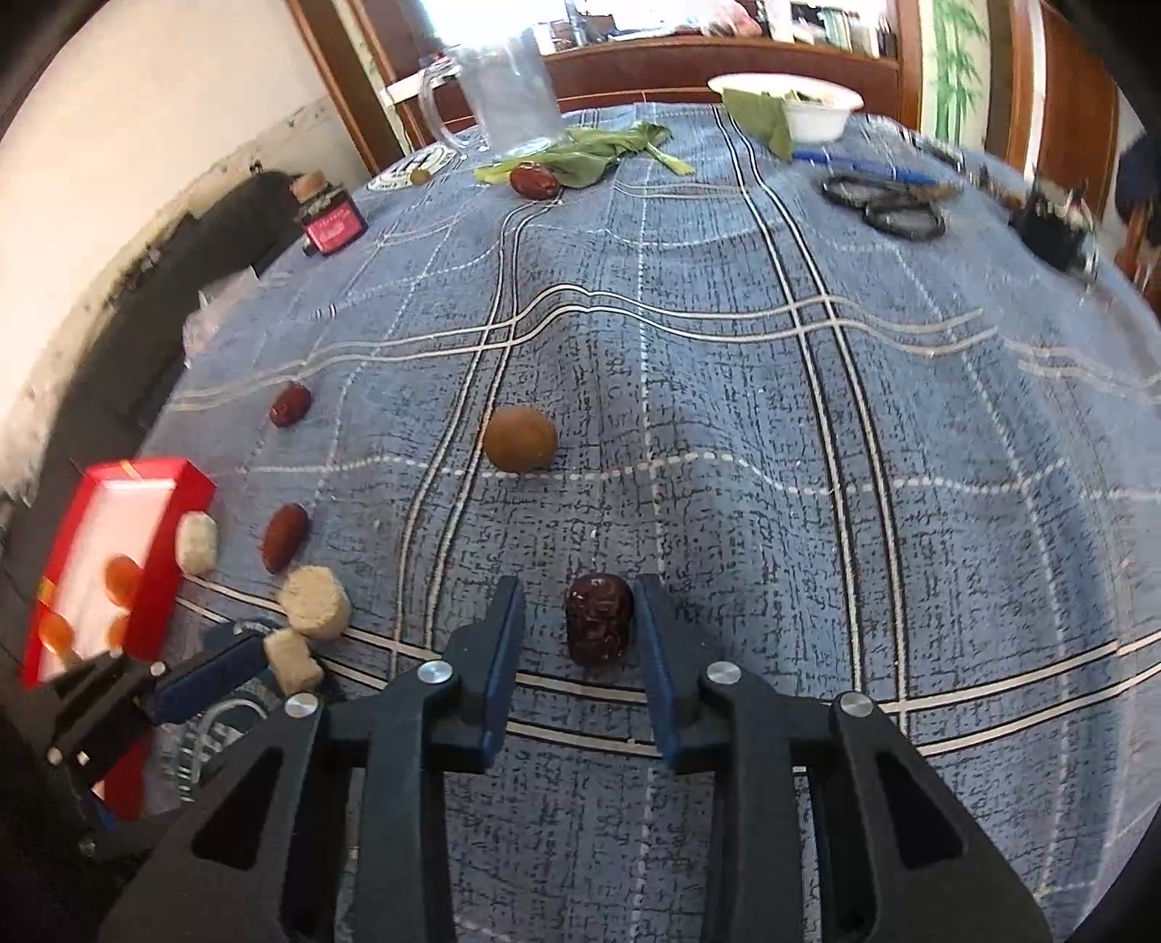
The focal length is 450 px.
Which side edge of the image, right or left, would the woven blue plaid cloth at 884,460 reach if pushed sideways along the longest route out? left
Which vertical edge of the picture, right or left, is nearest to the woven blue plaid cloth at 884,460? right
